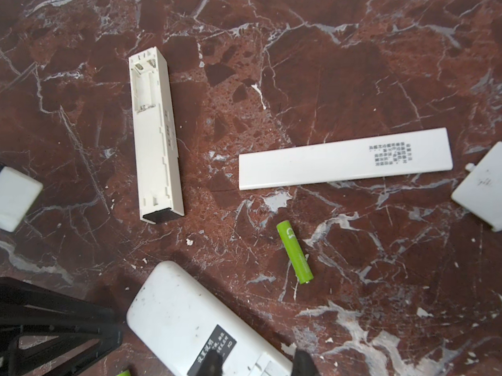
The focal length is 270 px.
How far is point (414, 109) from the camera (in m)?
0.203
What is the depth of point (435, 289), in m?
0.174
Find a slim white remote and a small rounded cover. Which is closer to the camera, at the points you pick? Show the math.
Slim white remote: at (155, 135), depth ≈ 22.7 cm
Small rounded cover: at (500, 184), depth ≈ 17.3 cm
Compare the depths: 17.3 < 22.7
Closer to the camera: small rounded cover
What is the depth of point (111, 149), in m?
0.265
